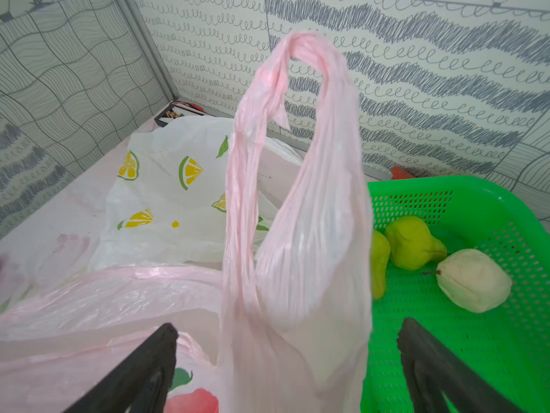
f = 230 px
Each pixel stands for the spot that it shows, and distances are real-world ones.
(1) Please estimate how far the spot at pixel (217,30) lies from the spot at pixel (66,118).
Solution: roughly 40.1 centimetres
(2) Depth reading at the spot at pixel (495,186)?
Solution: roughly 30.5 centimetres
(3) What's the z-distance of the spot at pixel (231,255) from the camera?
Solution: roughly 13.5 centimetres
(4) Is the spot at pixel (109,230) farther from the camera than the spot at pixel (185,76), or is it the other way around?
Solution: the spot at pixel (185,76)
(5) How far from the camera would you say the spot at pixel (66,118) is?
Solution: roughly 55.1 centimetres
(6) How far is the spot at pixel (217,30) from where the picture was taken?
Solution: roughly 46.8 centimetres
